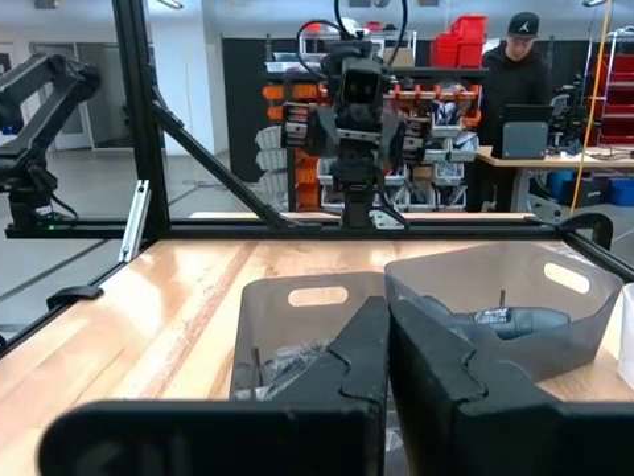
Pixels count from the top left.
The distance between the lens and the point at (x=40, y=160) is 0.8 m.
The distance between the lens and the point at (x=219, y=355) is 0.4 m.
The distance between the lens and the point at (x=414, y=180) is 2.4 m.
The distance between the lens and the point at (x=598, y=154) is 2.2 m.
